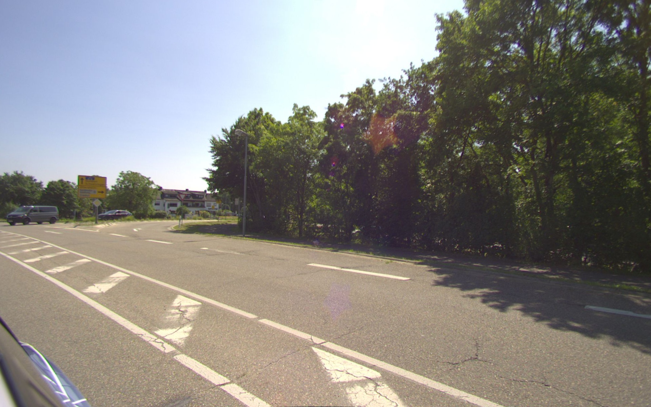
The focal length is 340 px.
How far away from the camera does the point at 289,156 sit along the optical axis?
79.6 ft

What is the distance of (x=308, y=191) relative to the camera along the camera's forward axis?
25.4m

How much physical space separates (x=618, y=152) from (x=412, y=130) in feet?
23.0

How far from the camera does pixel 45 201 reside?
77.3 meters

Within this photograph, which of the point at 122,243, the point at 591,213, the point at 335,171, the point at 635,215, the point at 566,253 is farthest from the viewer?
the point at 335,171

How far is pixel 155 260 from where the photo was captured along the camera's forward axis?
10.0 meters

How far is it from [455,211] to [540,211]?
3.10 m

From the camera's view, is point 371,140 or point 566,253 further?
point 371,140

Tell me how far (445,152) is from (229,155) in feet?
72.3

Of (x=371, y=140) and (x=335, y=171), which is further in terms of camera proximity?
(x=335, y=171)

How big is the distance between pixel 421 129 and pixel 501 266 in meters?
6.77

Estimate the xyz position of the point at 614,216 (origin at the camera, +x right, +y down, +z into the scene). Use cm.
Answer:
(940, 44, 1081)

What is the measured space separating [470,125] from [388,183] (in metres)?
6.28

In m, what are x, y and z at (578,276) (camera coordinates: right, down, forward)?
(6.55, 1.84, 8.59)

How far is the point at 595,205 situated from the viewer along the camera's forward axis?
36.1ft

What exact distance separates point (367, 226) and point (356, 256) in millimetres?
8559

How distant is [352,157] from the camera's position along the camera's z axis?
17169 millimetres

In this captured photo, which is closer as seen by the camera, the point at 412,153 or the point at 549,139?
the point at 549,139

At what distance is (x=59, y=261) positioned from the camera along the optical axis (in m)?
10.0

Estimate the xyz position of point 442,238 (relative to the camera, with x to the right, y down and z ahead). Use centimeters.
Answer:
(546, 159, 1512)

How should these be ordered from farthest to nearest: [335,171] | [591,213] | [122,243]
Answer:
[335,171]
[122,243]
[591,213]

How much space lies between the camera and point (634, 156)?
1071cm

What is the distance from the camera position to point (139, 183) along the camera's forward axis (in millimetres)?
74512
